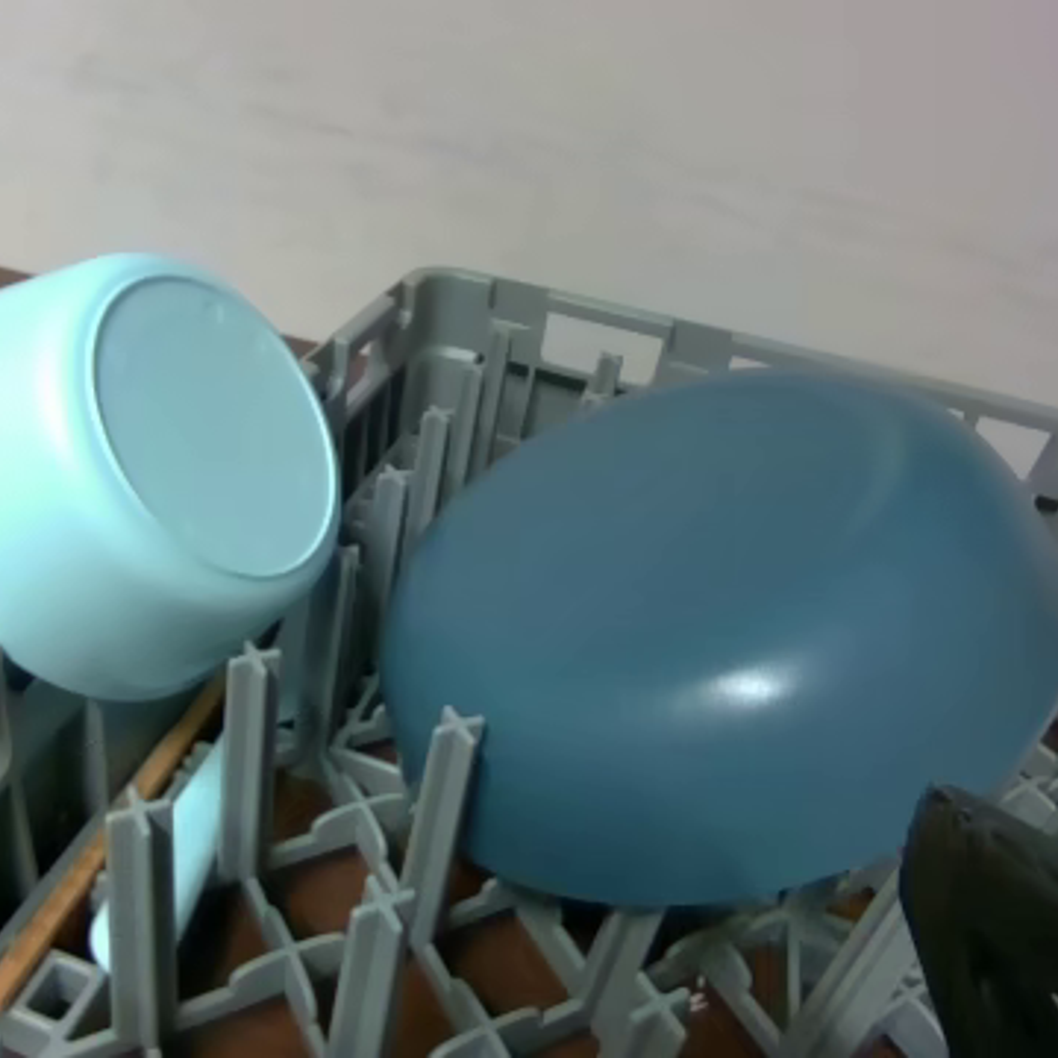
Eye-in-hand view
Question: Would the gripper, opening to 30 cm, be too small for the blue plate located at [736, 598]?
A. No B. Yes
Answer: A.

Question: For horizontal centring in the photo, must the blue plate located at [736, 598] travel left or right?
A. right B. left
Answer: B.

